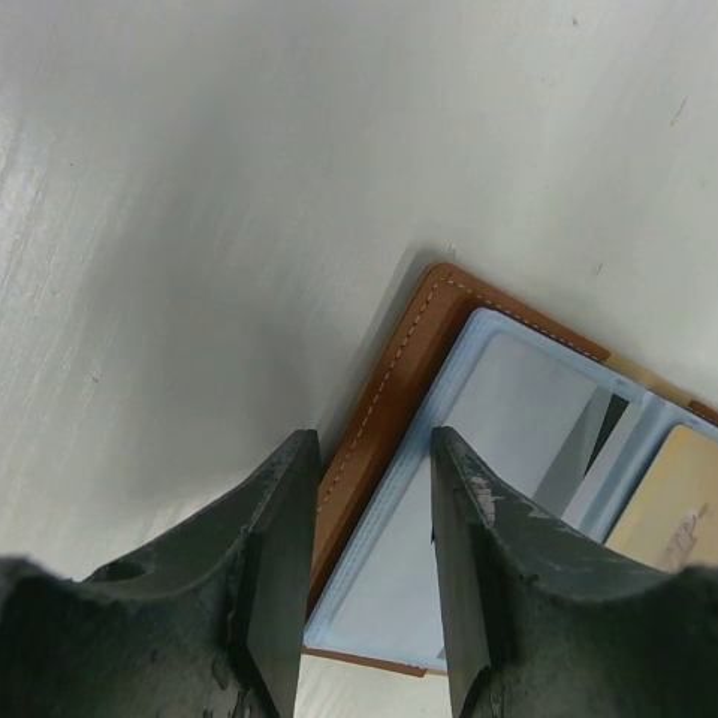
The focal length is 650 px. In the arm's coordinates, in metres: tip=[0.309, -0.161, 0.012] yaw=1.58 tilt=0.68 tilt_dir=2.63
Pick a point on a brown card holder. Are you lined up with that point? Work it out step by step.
Brown card holder: pixel (450, 292)
Where the gripper would land, going straight down: (370, 440)
Error right in the picture ≈ 0.018 m
Error up in the picture ≈ 0.034 m
Picture right, in the arm's axes = (cos(yaw), sin(yaw)) = (cos(1.58), sin(1.58)) = (-0.009, 1.000)
Picture up, in the arm's axes = (-sin(yaw), cos(yaw)) = (-1.000, -0.009)
Move = error right * picture right + error up * picture up = 0.018 * (-0.009, 1.000) + 0.034 * (-1.000, -0.009) = (-0.034, 0.018) m
Goal = tip + move = (0.309, -0.161) + (-0.034, 0.018) = (0.275, -0.143) m
Length of the move = sqrt((-0.034)^2 + 0.018^2) = 0.038 m
Lined up (within 0.02 m)? 0.038 >= 0.02, so no
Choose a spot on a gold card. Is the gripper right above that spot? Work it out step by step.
Gold card: pixel (706, 500)
Where the gripper would land, going straight down: (370, 440)
Error right in the picture ≈ 0.101 m
Error up in the picture ≈ -0.033 m
Picture right, in the arm's axes = (cos(yaw), sin(yaw)) = (cos(1.58), sin(1.58)) = (-0.009, 1.000)
Picture up, in the arm's axes = (-sin(yaw), cos(yaw)) = (-1.000, -0.009)
Move = error right * picture right + error up * picture up = 0.101 * (-0.009, 1.000) + (-0.033) * (-1.000, -0.009) = (0.032, 0.101) m
Goal = tip + move = (0.309, -0.161) + (0.032, 0.101) = (0.341, -0.060) m
Length of the move = sqrt(0.032^2 + 0.101^2) = 0.106 m
Lined up (within 0.02 m)? 0.106 >= 0.02, so no
